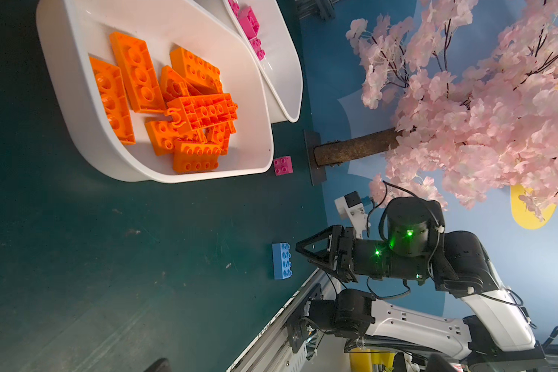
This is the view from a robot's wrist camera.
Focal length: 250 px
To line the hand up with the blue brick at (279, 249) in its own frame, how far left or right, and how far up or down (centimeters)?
left: 3.2 cm; down: 16.1 cm
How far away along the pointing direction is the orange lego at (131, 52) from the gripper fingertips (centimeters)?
22.2 cm
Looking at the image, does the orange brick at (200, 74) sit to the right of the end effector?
no
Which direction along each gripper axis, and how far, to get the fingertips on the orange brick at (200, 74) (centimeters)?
left: 11.5 cm; up: 10.3 cm; forward: 28.3 cm
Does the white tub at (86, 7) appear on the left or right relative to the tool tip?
left
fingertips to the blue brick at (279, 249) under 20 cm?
no
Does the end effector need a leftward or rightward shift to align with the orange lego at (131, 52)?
left
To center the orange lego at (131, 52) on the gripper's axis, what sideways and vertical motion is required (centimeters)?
left: 15.7 cm; up: 11.7 cm
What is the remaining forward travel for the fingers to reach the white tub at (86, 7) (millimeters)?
205 mm
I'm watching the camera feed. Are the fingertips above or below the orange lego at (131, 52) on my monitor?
below
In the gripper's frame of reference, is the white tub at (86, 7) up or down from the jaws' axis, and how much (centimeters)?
up: 14.5 cm
